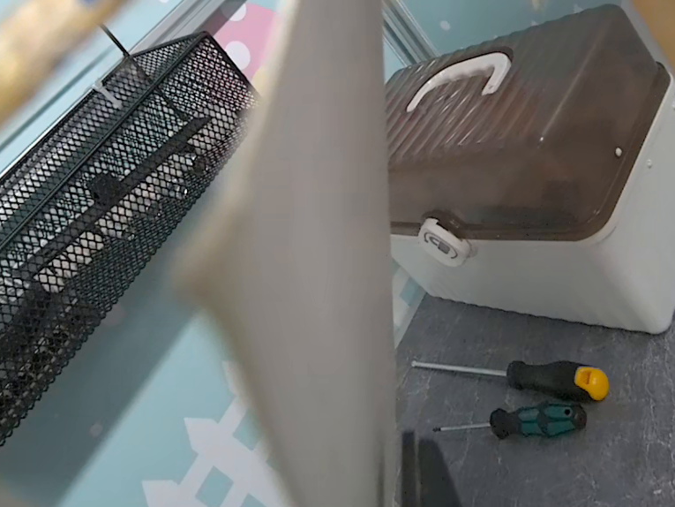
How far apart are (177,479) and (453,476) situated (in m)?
0.271

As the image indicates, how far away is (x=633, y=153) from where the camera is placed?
0.448 m

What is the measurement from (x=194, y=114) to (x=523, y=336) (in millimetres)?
377

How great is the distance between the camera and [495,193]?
18.93 inches

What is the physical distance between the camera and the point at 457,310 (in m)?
0.698

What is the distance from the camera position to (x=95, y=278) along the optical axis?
1.418 feet

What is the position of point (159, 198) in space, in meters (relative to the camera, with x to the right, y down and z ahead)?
(-0.134, -0.043, 0.464)

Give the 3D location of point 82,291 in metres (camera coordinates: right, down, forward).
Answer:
(-0.170, 0.020, 0.426)

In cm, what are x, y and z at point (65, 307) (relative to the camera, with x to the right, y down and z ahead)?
(-17.8, 2.9, 41.9)

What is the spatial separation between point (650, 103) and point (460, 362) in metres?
0.315

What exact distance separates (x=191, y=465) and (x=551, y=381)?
36.2 centimetres

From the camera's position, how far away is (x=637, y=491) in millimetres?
444

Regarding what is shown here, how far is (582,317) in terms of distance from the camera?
547mm

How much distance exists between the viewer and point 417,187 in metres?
0.552

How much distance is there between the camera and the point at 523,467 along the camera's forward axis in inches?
20.56

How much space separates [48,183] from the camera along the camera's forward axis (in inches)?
20.95
